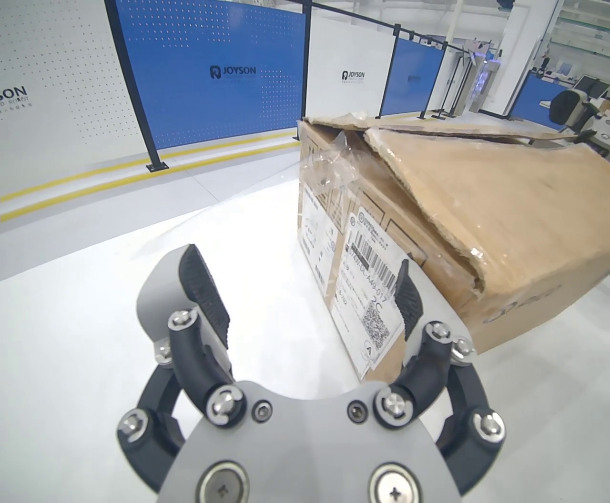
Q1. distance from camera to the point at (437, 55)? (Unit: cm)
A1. Approx. 311.7 centimeters.

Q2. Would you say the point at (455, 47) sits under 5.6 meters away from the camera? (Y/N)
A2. Y.

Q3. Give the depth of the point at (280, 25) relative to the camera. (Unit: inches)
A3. Approx. 68.1 inches.

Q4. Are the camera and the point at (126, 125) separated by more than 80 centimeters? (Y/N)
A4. Y.

